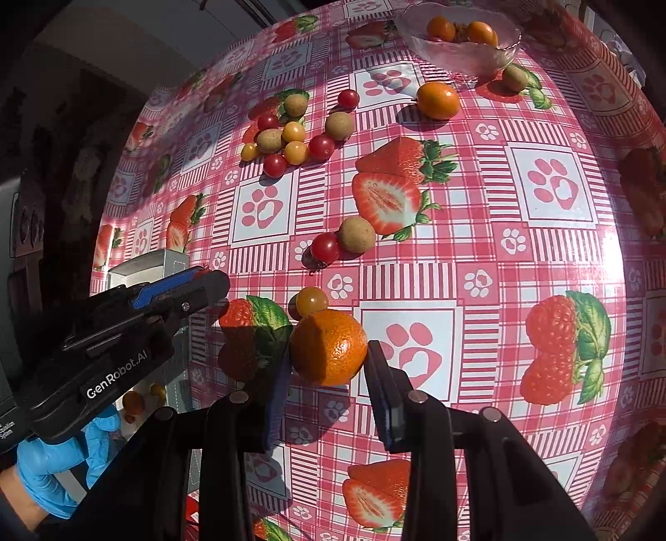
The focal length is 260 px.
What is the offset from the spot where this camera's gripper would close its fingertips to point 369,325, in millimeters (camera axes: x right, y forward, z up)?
(29, 46, 7)

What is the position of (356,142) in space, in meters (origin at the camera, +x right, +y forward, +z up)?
(0.026, 0.199, 0.124)

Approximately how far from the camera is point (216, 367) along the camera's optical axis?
230 mm

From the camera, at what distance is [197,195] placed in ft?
0.911

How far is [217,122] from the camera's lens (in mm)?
289

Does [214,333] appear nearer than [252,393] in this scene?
No

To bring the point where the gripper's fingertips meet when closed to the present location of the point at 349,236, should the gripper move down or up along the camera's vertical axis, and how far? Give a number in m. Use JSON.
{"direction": "up", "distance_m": 0.067}

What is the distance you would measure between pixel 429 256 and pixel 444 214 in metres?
0.034

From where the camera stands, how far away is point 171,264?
239 mm

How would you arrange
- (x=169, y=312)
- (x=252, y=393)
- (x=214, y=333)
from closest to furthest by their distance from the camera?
1. (x=252, y=393)
2. (x=169, y=312)
3. (x=214, y=333)

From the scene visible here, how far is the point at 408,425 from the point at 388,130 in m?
0.213

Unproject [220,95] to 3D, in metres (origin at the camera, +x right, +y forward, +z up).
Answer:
(-0.175, 0.309, 0.310)

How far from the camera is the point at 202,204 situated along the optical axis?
269mm

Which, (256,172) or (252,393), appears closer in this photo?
(252,393)

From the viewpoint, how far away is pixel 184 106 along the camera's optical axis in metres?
0.362

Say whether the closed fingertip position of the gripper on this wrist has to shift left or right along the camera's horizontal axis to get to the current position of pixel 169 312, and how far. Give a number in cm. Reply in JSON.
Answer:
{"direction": "left", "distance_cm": 7.6}

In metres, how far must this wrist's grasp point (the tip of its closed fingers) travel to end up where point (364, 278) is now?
0.071

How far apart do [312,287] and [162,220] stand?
10.96 inches

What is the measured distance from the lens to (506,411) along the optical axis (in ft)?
0.420

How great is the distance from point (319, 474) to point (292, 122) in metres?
0.317

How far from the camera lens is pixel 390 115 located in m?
0.186

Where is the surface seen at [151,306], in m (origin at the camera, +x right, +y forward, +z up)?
(-0.086, 0.104, -0.011)

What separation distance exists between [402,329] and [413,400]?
96 millimetres

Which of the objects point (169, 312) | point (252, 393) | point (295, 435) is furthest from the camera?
point (295, 435)

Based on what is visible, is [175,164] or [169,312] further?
[175,164]

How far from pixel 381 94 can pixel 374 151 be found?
0.073 metres

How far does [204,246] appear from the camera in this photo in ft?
0.845
